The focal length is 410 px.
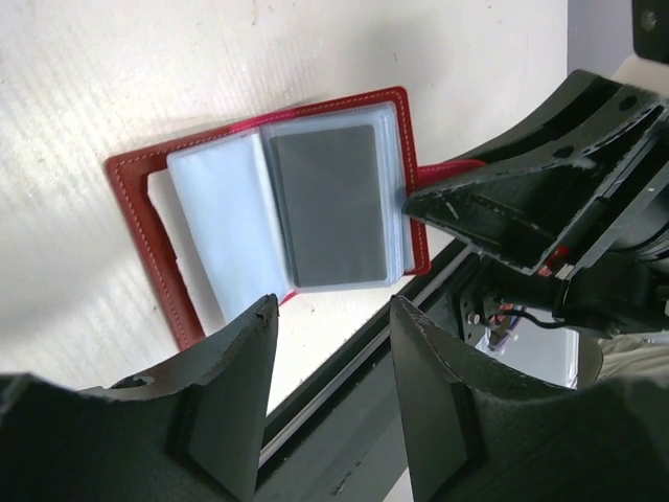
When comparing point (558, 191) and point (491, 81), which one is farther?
point (491, 81)

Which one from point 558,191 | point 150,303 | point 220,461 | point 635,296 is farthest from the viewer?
point 635,296

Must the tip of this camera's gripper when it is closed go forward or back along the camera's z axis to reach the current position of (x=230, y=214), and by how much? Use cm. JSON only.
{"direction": "forward", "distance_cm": 4.3}

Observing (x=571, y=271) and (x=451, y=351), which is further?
(x=571, y=271)

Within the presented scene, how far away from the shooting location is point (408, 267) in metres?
0.23

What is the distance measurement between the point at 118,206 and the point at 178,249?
3.2 cm

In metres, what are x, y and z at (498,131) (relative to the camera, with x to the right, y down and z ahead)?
(0.164, -0.128, 0.414)

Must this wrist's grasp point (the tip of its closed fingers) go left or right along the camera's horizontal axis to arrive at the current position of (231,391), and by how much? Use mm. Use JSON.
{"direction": "left", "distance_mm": 20}

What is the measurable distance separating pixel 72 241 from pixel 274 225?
9.1cm

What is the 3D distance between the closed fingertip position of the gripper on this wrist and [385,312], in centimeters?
18.0

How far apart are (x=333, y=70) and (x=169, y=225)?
0.443 ft

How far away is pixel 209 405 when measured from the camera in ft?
0.24

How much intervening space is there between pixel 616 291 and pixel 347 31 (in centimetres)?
30.6

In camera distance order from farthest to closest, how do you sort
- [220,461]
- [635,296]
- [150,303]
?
[635,296] → [150,303] → [220,461]

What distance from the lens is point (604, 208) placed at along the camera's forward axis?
0.21 metres

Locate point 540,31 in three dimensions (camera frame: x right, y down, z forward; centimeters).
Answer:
(22.8, -25.2, 45.3)

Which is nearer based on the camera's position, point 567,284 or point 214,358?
point 214,358

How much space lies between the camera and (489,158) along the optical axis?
0.742 feet

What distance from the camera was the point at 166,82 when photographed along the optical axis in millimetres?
175

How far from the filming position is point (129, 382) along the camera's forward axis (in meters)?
0.07

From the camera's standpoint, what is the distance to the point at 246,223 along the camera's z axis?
0.20 m

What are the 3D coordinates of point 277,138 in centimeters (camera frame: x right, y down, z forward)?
(-2.9, -5.9, 20.2)

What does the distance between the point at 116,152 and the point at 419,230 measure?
150 mm

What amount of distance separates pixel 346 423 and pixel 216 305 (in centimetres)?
15.2

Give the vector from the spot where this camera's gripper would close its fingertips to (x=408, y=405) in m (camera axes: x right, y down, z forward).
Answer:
(0.022, 0.024, -0.036)

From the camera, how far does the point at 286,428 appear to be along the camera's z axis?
0.871 feet

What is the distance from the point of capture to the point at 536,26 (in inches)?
17.46
